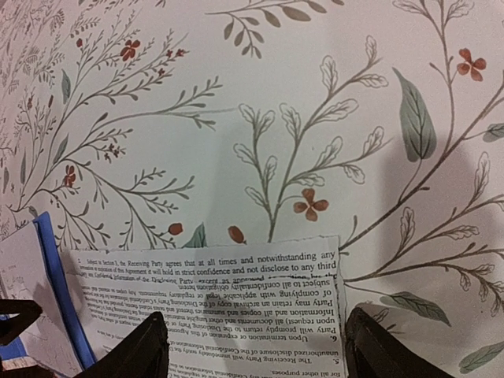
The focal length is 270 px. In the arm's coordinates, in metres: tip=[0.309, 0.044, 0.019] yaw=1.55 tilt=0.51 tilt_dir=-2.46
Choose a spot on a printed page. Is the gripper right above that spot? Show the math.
Printed page: pixel (249, 311)
Going straight down, the gripper lands at: (267, 309)
Gap right in the image ≈ -0.009 m
Gap up in the image ≈ -0.002 m
Image right, in the arm's axes = (cos(yaw), sin(yaw)) = (cos(1.55), sin(1.55)) = (0.021, 1.000)
Image up, in the arm's axes = (-sin(yaw), cos(yaw)) = (-1.000, 0.021)
Move = gap right · image right + gap up · image up = -0.009 · (0.021, 1.000) + (-0.002) · (-1.000, 0.021) = (0.002, -0.009) m
Target = tip + move = (0.309, 0.044) + (0.002, -0.009) = (0.311, 0.035) m
Distance to move = √(0.002² + (-0.009)²) = 0.009 m
Lined up (within 0.02 m)? 0.009 < 0.02, so yes
